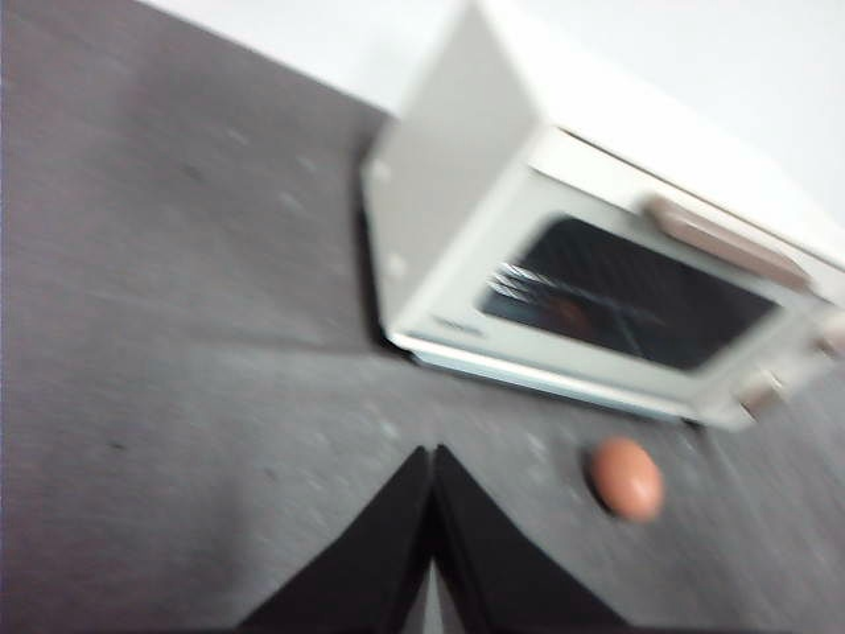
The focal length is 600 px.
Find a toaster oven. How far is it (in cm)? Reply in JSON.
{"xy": [626, 217], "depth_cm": 35.0}
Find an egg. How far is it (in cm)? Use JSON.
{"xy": [626, 476], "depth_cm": 42.6}
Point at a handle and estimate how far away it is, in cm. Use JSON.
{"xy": [676, 221], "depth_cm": 32.3}
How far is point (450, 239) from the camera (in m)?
0.35
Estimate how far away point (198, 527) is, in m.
0.28
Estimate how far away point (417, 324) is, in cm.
39.4
